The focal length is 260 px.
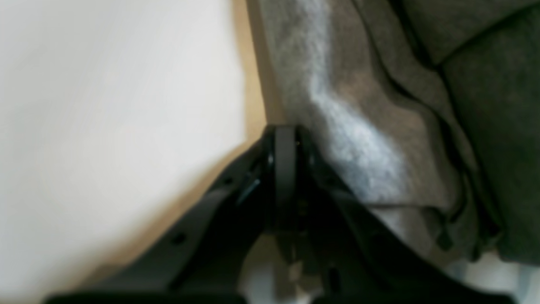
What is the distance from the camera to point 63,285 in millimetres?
99

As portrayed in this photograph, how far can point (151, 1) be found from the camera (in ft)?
0.36

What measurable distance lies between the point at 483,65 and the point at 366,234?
10.8cm

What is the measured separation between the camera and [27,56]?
98 mm

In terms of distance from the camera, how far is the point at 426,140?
0.398ft

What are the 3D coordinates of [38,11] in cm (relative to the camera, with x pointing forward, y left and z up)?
(9.9, 8.6, 5.2)

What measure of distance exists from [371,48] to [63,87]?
131 mm

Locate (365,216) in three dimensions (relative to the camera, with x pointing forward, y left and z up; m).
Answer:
(0.069, -0.026, -0.018)

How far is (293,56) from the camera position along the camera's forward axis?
0.11 m

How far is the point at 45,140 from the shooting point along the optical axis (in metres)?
0.10

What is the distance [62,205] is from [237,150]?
0.224 ft

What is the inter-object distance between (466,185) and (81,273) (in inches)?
6.95

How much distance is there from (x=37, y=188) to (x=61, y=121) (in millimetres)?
26

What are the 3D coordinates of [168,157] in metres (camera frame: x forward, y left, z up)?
(0.109, 0.042, -0.003)

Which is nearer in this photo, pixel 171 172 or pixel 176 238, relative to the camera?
pixel 176 238

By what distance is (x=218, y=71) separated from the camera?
0.11 metres

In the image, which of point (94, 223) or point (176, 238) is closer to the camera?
point (176, 238)

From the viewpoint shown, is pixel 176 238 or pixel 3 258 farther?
pixel 3 258

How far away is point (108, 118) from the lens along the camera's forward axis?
0.10 meters

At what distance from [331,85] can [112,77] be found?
9.0cm

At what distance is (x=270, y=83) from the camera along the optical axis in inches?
4.64
